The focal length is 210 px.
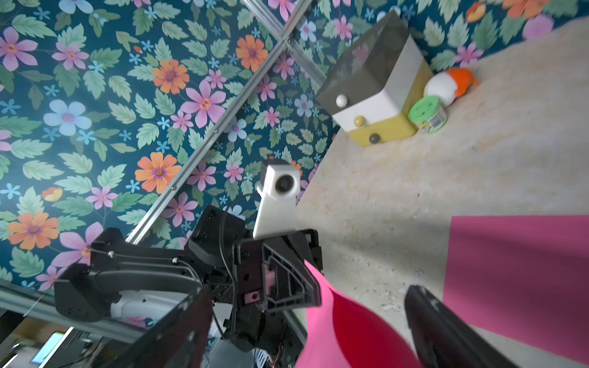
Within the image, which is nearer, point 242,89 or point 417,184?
point 417,184

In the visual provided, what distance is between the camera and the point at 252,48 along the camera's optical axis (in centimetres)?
72.8

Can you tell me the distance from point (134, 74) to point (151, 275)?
560mm

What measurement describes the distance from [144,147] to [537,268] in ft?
2.812

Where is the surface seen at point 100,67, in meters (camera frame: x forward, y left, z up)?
(0.549, 0.545, 0.279)

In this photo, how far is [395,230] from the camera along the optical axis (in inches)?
16.31

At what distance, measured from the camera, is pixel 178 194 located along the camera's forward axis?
66.6 centimetres

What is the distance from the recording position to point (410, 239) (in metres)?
0.381

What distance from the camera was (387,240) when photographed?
16.36 inches

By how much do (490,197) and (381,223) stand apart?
0.188m

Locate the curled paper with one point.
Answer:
(356, 332)

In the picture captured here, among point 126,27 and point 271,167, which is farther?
point 126,27

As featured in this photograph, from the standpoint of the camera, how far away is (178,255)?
1.009ft

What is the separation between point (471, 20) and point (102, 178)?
1.006 meters

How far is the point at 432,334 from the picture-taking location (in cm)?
7.7

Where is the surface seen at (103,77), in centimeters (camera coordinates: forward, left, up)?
(55.5, 54.1, 25.6)

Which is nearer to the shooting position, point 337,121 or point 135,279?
point 135,279

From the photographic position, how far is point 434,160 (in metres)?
0.436
